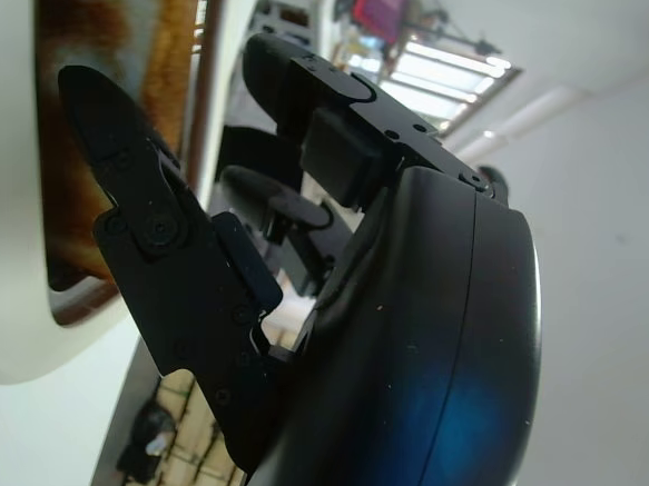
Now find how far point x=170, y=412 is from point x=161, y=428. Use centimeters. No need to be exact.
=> 14
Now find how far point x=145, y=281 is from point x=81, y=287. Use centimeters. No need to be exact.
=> 6
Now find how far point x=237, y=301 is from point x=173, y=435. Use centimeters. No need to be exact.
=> 333
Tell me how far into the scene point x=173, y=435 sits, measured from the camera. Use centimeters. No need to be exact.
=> 271
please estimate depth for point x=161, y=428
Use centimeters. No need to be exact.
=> 265
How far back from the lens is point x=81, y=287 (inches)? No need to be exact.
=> 4
